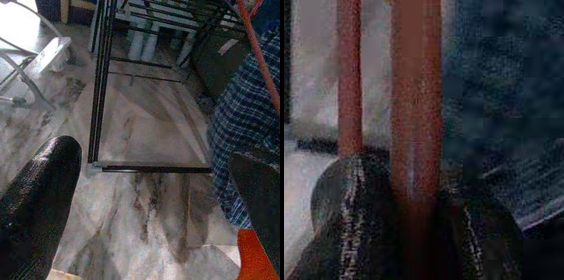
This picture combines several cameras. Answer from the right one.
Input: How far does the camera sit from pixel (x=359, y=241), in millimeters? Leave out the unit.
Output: 65
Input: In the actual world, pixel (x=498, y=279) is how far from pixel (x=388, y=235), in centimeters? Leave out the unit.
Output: 1.5
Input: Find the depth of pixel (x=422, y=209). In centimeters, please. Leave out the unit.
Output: 7.8
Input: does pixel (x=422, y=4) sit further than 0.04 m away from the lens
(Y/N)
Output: Y
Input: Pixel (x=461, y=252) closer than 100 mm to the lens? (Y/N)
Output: Y
